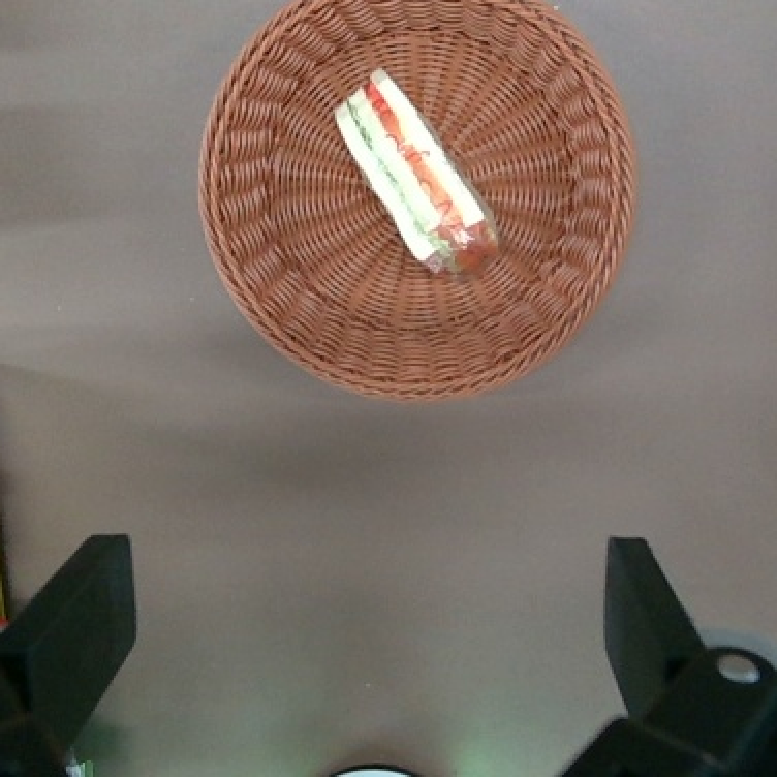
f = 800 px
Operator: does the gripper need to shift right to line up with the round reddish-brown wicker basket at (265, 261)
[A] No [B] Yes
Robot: [A] No
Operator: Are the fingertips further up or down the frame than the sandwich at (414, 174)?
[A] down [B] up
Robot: [A] down
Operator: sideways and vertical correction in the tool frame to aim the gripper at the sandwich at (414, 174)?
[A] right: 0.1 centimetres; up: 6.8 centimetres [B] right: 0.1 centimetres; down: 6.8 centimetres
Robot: [A] right: 0.1 centimetres; up: 6.8 centimetres
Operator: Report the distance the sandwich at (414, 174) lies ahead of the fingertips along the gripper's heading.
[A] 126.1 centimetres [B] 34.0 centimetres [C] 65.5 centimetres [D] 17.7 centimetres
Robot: [B] 34.0 centimetres
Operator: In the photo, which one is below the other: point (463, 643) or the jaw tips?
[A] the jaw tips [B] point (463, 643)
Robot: [B] point (463, 643)
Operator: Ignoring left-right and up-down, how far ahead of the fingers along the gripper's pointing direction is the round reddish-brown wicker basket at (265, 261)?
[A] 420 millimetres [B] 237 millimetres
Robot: [A] 420 millimetres
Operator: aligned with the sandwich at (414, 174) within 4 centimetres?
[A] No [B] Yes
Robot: [A] No
